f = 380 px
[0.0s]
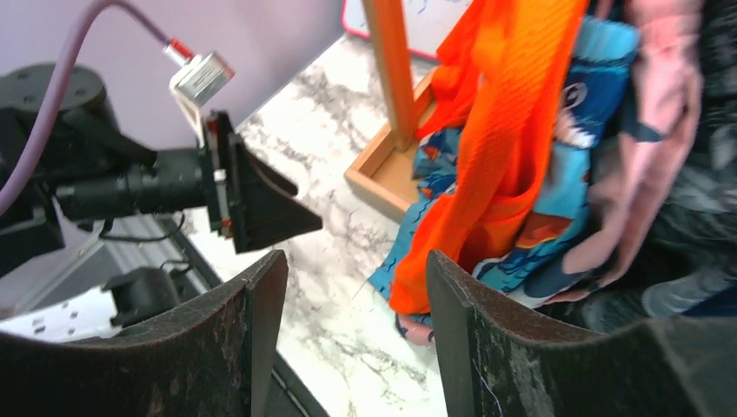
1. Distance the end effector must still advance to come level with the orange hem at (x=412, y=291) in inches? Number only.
4.2
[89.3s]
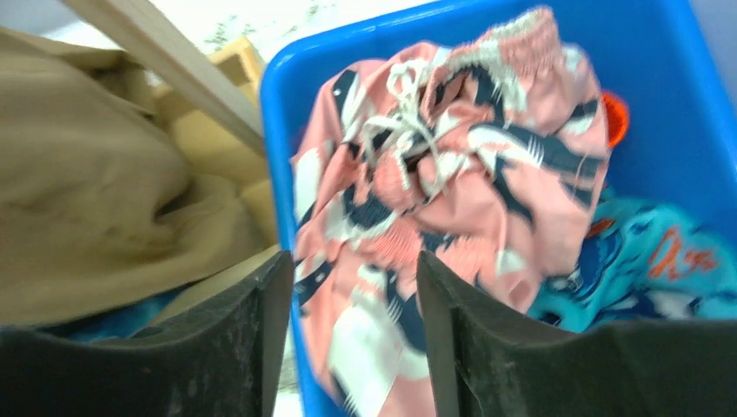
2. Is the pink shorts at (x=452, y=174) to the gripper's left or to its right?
right
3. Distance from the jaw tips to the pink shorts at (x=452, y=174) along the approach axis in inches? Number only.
3.9
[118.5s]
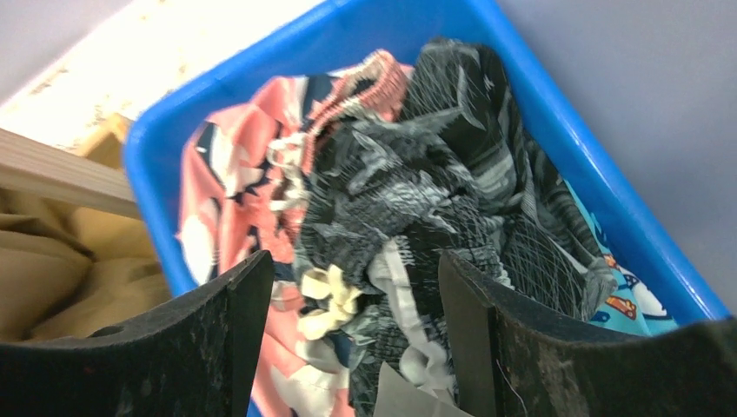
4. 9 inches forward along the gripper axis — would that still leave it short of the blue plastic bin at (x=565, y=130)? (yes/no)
No
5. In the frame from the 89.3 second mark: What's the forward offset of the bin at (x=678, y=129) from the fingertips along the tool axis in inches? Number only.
5.0
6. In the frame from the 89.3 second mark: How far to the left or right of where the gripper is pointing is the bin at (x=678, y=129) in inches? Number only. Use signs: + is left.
-8.6
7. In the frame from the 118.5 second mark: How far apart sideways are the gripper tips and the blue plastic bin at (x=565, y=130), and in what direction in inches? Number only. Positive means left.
-5.3
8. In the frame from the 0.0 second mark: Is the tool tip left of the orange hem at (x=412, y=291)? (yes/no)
Yes
